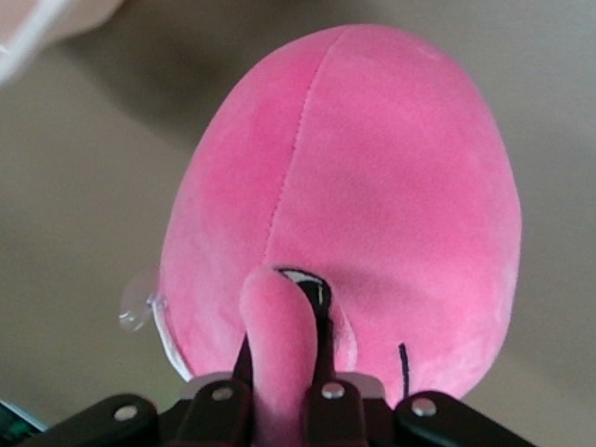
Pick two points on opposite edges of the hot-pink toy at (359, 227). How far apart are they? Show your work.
True span ≈ 15.4 cm
Opposite edges: (161, 330), (505, 152)
Span in pixels = √((505 - 161)² + (330 - 152)²) = 387 px
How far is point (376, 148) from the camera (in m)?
0.20
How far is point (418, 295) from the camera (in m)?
0.18
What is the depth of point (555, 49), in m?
0.41
